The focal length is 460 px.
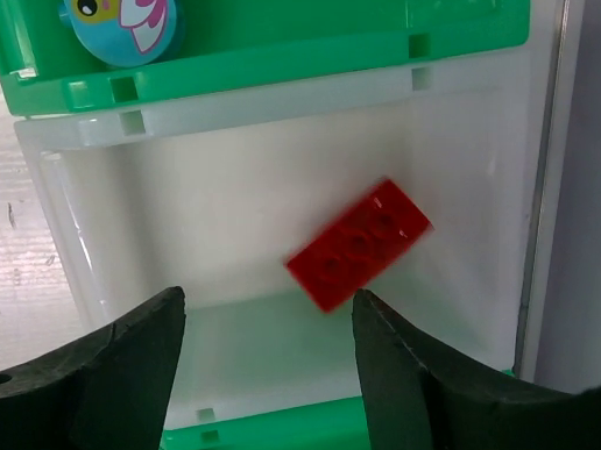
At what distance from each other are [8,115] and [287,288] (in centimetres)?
15.5

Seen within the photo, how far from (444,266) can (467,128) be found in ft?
0.226

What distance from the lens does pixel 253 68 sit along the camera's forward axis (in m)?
0.137

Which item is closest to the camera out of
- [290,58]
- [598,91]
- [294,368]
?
[290,58]

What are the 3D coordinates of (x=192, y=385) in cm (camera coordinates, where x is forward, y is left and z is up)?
(18.2, 4.4, -6.6)

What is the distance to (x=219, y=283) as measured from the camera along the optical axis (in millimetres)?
237

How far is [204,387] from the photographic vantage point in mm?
180

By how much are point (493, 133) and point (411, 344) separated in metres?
0.094

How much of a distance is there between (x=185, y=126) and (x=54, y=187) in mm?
70

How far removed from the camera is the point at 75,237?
180 millimetres

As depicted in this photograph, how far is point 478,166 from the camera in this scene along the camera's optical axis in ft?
0.555

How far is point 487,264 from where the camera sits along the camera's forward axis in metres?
0.176

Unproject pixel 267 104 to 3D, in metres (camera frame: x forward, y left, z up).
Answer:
(0.142, 0.010, 0.037)

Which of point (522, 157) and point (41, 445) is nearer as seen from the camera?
point (41, 445)

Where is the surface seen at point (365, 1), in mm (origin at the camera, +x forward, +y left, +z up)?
(206, -28, 99)

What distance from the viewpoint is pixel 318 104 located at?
145 mm

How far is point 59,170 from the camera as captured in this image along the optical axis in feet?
0.552

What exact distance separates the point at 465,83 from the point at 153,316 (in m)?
0.119

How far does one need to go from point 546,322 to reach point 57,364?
0.988ft

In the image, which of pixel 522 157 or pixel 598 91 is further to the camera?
pixel 598 91

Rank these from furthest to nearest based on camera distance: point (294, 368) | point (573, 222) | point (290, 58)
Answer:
point (573, 222)
point (294, 368)
point (290, 58)

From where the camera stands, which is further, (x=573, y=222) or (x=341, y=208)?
(x=573, y=222)

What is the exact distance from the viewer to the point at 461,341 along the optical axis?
0.188 meters
